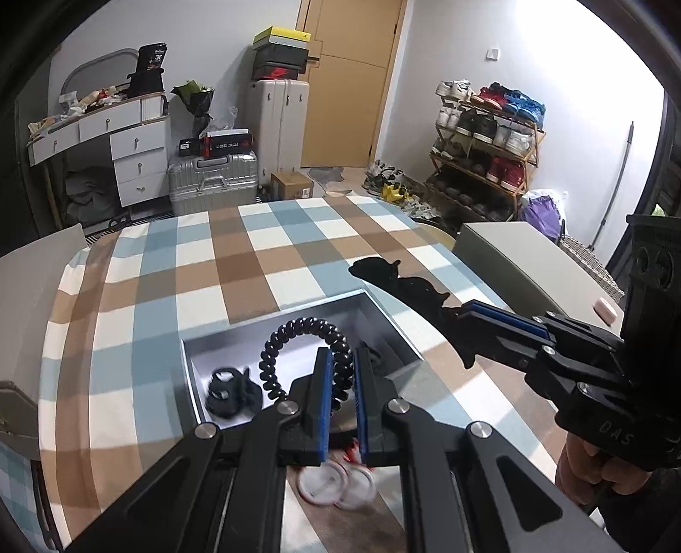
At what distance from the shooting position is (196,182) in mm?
1117

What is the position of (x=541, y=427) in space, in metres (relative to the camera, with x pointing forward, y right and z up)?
(0.214, 0.245, -0.180)

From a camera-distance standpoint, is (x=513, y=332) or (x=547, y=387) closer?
(x=547, y=387)

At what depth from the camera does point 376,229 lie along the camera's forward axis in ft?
1.67

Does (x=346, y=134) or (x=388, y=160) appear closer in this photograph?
(x=346, y=134)

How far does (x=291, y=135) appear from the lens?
140.2 cm

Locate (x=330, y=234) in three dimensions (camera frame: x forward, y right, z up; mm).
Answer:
(466, -18, 74)

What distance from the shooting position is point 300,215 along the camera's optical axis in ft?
1.66

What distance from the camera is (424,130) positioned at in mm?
1832

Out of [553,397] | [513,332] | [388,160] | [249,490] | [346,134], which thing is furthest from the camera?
[388,160]

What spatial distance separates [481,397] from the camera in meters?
0.25

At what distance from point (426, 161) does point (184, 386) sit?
7.083ft

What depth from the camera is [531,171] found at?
3.676 feet

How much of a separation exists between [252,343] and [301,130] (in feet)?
4.97

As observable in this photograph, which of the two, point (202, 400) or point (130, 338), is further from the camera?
point (130, 338)

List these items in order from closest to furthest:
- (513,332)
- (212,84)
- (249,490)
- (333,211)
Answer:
(249,490), (513,332), (333,211), (212,84)

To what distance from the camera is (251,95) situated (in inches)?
52.24

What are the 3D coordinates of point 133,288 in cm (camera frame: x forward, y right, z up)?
(29.3, -29.3, -1.2)

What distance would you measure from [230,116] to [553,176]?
1.88 m

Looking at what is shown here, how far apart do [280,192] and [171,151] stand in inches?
29.60

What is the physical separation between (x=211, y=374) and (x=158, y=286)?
17.6cm

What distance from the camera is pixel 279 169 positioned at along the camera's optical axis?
4.923 ft

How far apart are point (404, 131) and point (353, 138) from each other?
46.0 cm
